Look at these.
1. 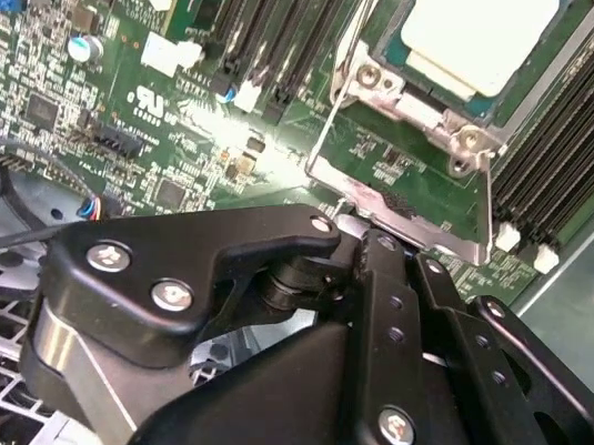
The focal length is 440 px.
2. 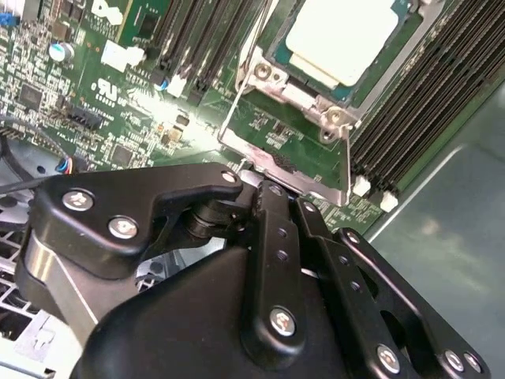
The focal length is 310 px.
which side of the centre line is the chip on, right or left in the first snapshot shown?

left

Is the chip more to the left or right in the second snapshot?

left

